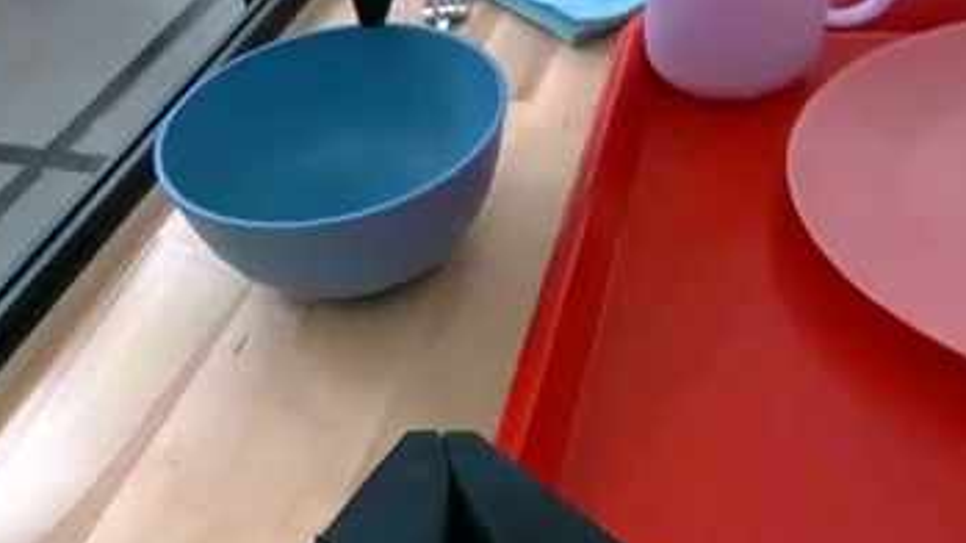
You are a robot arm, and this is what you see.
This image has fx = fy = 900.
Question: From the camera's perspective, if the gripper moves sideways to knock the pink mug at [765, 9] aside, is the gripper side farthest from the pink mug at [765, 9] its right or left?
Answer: Left.

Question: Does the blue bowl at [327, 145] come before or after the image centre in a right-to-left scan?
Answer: After.

